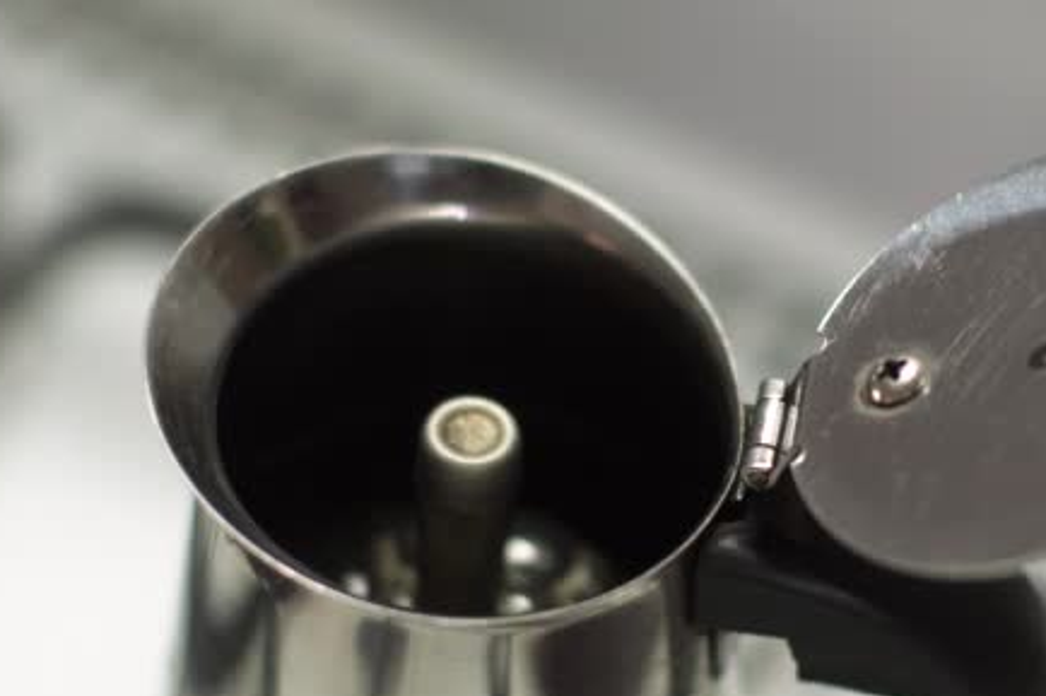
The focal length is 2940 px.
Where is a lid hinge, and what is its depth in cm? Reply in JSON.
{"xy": [770, 437], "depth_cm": 38.0}
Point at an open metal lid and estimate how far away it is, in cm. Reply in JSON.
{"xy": [1044, 360], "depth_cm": 37.3}
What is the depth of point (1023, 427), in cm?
36.7
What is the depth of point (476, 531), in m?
0.404
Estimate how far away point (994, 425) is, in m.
0.369
